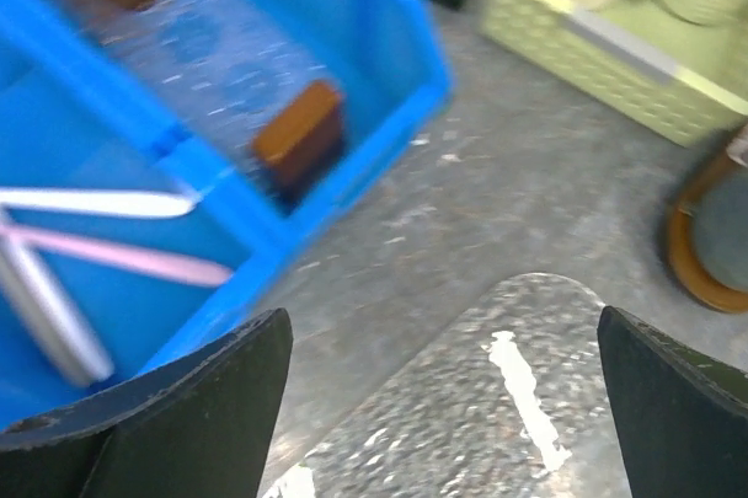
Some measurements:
**How far off are the gripper fingertips from the blue bin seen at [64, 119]?
(A) 137 cm (B) 34 cm (C) 68 cm**
(B) 34 cm

